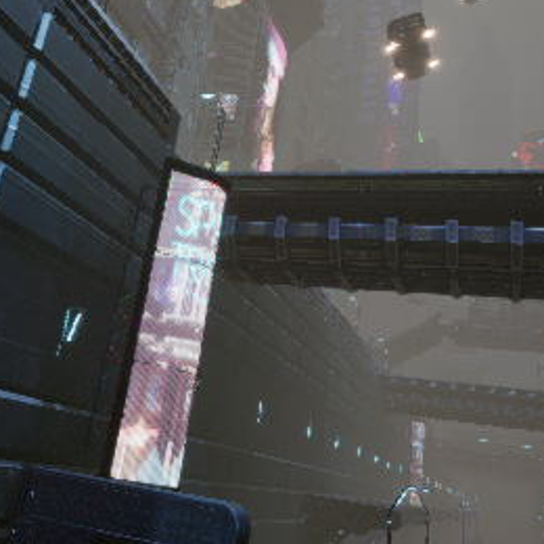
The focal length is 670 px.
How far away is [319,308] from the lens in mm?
31484

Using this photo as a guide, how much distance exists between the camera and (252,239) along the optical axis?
17.4m

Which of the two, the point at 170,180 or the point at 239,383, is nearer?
the point at 170,180

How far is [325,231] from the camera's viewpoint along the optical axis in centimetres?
1638

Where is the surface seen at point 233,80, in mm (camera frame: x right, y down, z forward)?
(-3136, -15496, 51861)

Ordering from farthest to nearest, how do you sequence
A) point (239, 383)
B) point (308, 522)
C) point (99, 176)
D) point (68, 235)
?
point (308, 522)
point (239, 383)
point (99, 176)
point (68, 235)

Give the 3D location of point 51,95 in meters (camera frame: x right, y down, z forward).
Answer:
(-3.74, -3.00, 10.76)

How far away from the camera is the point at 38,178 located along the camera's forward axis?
35.2 feet

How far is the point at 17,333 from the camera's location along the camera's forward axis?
10.8 meters

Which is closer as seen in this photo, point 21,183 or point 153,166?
point 21,183

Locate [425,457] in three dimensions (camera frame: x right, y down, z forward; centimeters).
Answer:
(1545, 1817, 7426)

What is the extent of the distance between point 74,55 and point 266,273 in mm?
8274

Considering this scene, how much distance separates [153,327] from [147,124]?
458 centimetres

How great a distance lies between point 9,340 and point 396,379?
37.7 metres

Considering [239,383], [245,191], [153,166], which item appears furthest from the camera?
[239,383]

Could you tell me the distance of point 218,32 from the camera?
53.6 m

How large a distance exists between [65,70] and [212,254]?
24.5 feet

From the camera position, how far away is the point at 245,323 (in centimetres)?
2056

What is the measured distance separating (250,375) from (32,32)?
1390cm

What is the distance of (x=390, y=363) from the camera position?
238 feet

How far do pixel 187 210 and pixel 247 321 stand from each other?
5.72m

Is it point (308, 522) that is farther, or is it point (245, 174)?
point (308, 522)

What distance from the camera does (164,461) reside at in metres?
15.0
